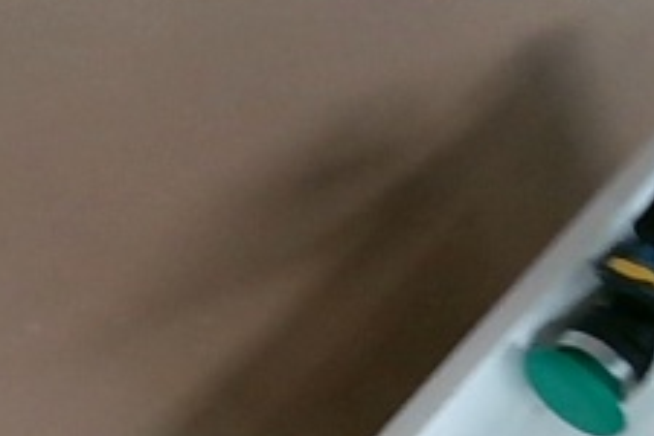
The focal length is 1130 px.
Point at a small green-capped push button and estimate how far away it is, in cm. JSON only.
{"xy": [585, 385], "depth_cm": 35.4}
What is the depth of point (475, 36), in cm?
39.4
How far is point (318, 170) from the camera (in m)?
0.385
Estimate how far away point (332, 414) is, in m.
0.447
